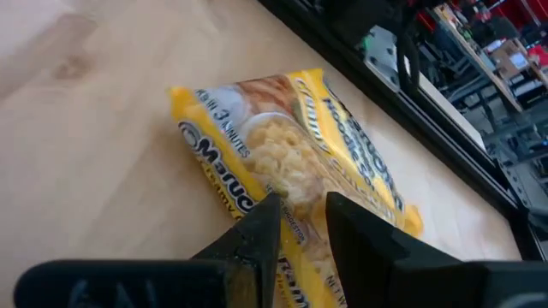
How far from the tips of my gripper is the yellow noodle packet (mm)?
Answer: 29 mm
